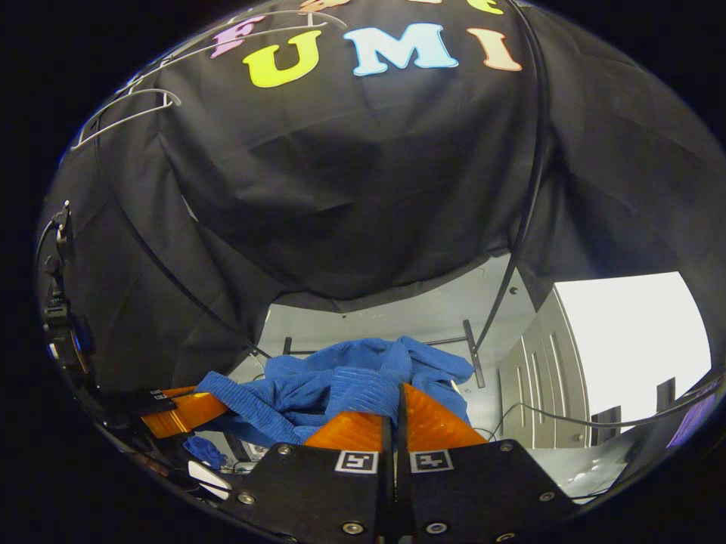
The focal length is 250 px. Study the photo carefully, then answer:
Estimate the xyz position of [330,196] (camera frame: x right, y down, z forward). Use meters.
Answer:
(-0.120, -0.302, 0.823)

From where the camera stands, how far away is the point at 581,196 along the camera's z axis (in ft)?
1.927

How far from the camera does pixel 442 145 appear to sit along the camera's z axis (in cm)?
68.0

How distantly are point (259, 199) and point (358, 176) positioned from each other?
1.226 feet

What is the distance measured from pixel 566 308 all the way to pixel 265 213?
973 mm

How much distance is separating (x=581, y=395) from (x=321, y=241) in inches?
39.18

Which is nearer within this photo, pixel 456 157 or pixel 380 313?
pixel 456 157

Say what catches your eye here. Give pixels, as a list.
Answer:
- white hanger (127, 113)

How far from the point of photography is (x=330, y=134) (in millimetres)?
647

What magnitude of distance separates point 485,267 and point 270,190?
108.2 cm

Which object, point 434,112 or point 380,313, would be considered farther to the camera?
point 380,313

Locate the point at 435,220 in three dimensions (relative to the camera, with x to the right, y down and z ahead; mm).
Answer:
(291, -241, 932)

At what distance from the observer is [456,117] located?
0.596 metres

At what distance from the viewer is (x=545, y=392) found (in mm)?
334

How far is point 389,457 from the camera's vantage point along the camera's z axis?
0.218 ft

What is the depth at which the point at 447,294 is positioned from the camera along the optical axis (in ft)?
3.734

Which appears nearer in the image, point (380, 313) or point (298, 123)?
point (298, 123)

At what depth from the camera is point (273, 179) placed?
0.753 meters
